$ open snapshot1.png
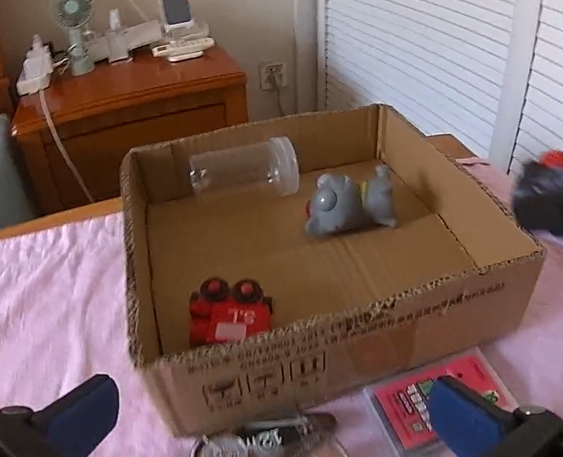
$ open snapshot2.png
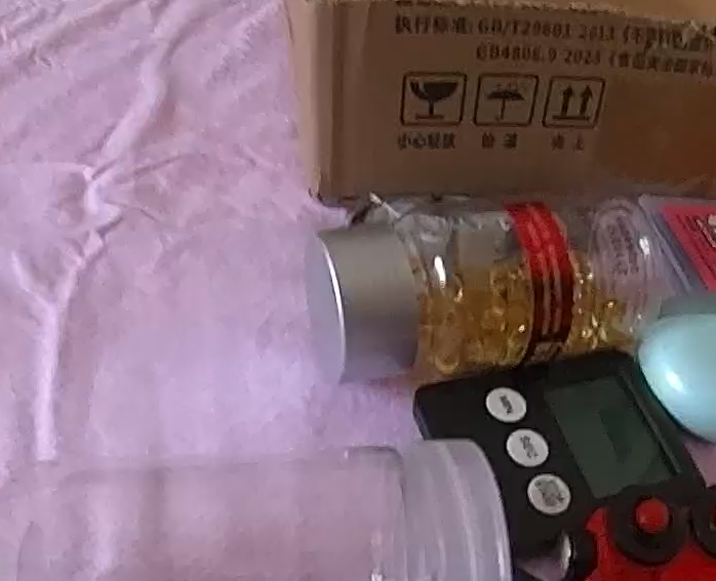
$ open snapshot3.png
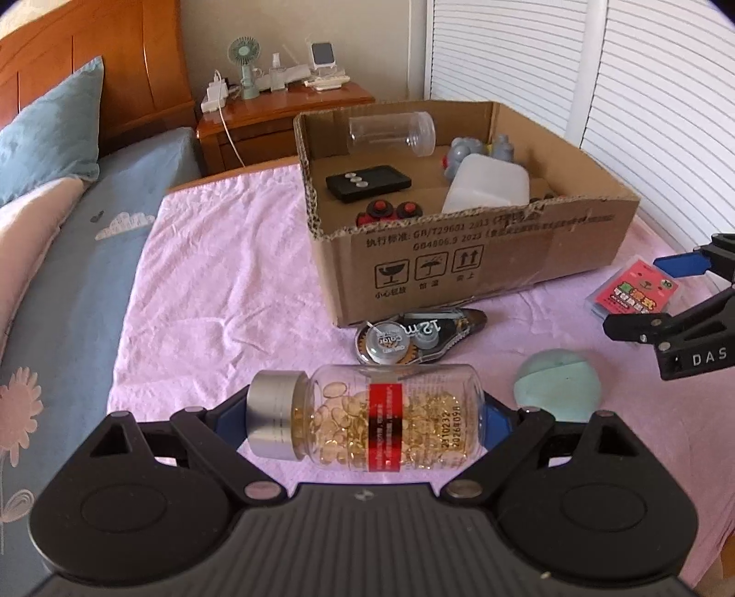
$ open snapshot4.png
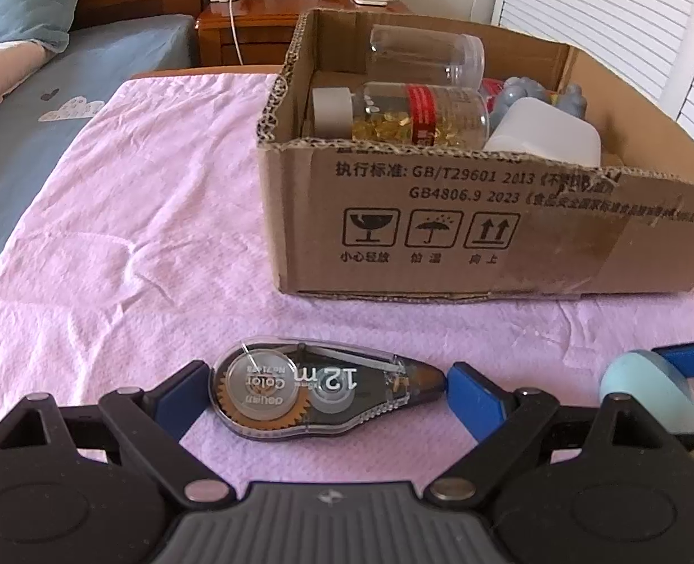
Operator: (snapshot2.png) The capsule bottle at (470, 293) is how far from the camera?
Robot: about 0.184m
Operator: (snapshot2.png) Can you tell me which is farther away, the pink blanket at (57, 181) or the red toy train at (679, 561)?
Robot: the pink blanket
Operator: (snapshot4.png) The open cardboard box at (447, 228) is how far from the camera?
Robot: about 0.155m
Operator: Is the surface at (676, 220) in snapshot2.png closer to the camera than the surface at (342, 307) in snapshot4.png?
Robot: no
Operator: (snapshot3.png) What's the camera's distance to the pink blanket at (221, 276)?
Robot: about 0.263m
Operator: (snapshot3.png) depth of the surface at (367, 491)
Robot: about 0.061m
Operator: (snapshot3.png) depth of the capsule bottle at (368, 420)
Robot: about 0.114m
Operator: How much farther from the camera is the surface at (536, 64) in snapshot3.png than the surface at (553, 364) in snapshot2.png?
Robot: 0.377m
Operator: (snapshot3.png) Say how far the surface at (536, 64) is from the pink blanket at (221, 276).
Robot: about 0.830m
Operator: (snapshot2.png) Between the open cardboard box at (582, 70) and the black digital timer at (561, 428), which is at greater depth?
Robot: the open cardboard box
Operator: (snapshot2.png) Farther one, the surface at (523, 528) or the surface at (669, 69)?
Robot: the surface at (669, 69)
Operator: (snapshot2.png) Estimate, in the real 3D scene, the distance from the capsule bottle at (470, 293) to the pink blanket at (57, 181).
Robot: about 0.163m
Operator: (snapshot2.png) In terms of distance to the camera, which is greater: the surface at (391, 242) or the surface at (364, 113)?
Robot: the surface at (364, 113)
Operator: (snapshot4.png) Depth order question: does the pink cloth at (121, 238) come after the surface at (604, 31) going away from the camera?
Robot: no
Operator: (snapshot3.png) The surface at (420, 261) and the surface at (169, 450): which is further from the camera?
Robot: the surface at (420, 261)
